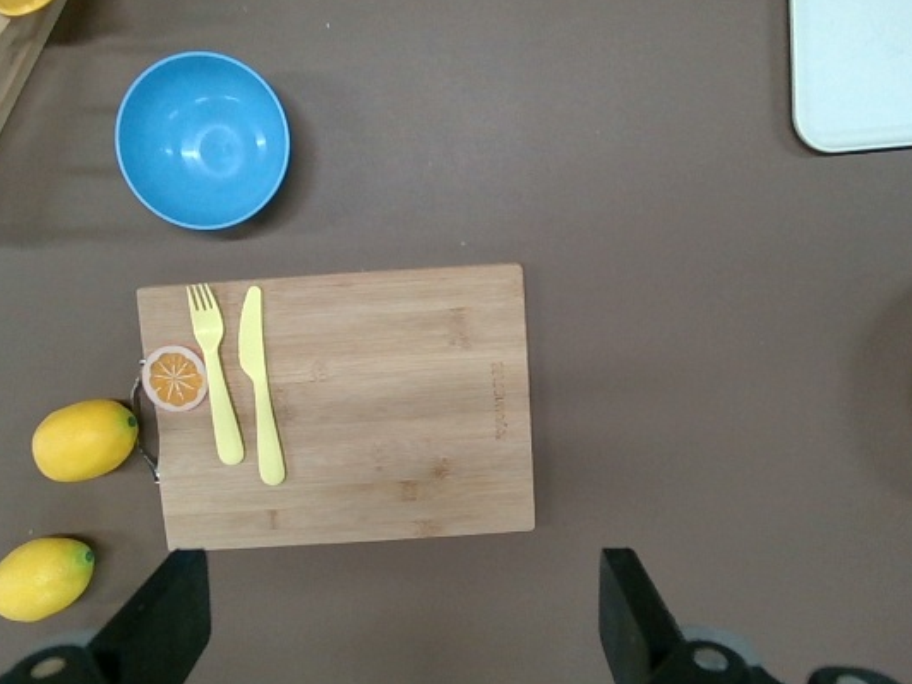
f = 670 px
**Question:** How far past the fingertips, in the pointing direction, is the yellow plastic knife in mm?
**Answer:** 401 millimetres

**Question:** If the end effector should aim straight at the yellow plastic knife, what in-plane move is needed in mm?
**Answer:** Left: 159 millimetres, then up: 1 millimetre

